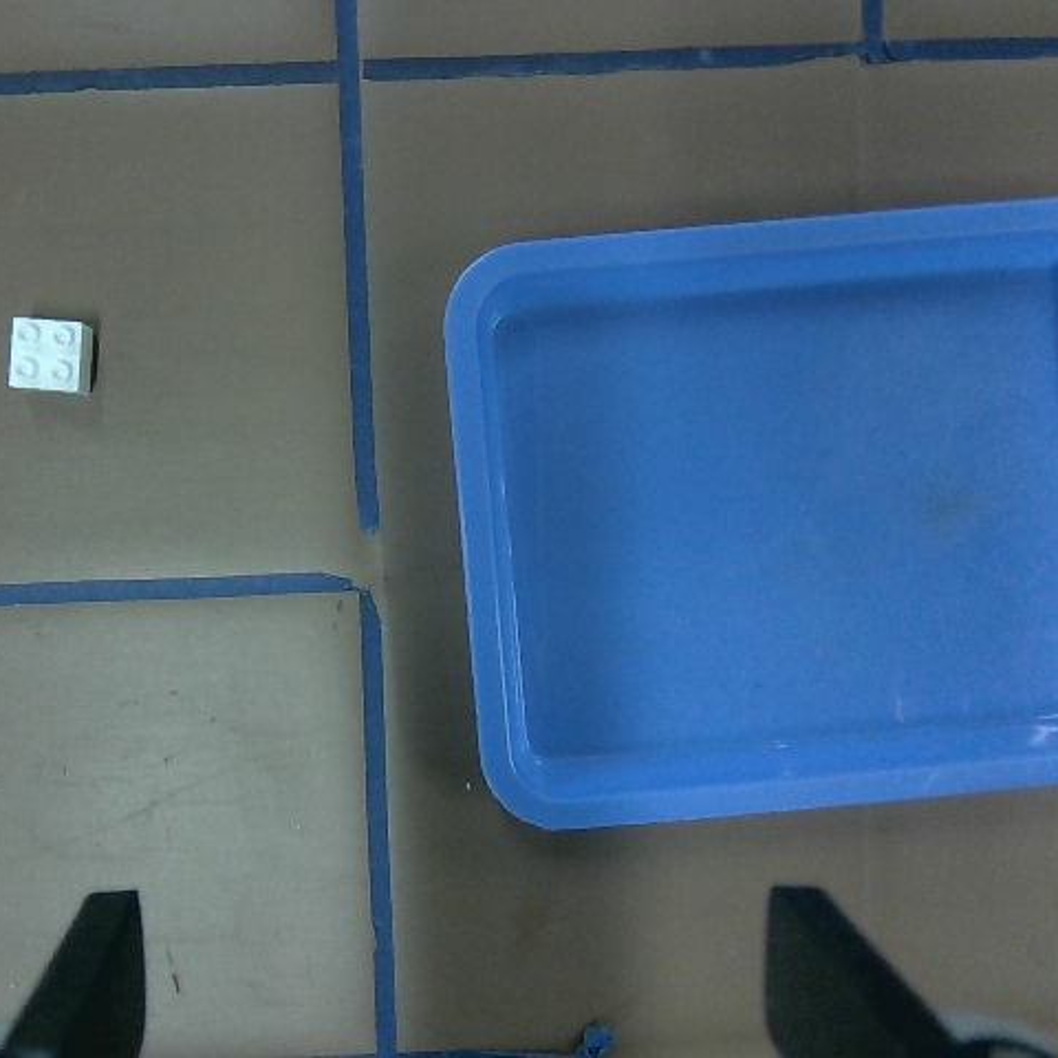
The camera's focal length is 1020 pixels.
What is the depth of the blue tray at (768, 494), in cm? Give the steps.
Actual size ≈ 26.3 cm
Edges: (758, 223), (807, 805)
Size in the image = √((807 - 758)² + (805 - 223)²) = 584 px
Distance = focal length · actual size / size in the image = 1020 · 26.3 / 584 = 45.9 cm
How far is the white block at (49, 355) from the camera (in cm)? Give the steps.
Actual size ≈ 3.5 cm
Edges: (12, 353), (91, 358)
Size in the image = √((91 - 12)² + (358 - 353)²) = 79 px
Distance = focal length · actual size / size in the image = 1020 · 3.5 / 79 = 45.2 cm
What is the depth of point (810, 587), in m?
0.491
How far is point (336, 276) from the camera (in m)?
0.483
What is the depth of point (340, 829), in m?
0.498
